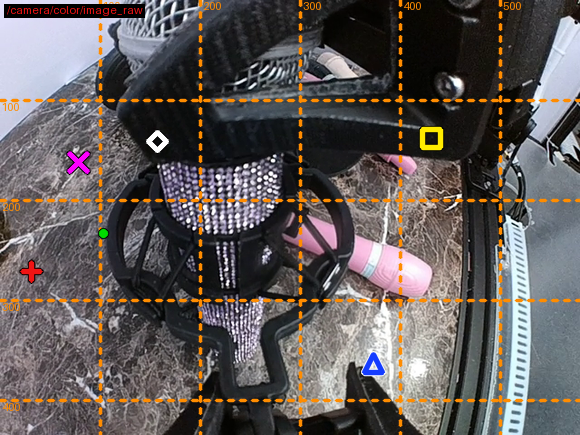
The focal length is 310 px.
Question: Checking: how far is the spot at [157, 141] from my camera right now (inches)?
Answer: 2.2 inches

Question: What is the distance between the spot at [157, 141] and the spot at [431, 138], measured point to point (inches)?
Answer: 2.3 inches

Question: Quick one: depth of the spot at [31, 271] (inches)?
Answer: 10.2 inches

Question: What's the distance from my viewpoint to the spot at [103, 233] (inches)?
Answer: 11.8 inches

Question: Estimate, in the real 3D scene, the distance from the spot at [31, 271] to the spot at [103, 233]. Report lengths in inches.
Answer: 3.9 inches

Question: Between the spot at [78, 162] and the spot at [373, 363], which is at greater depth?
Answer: The spot at [78, 162]

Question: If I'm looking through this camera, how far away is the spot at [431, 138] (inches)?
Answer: 2.4 inches

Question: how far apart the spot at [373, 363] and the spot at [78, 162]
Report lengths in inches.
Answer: 16.7 inches

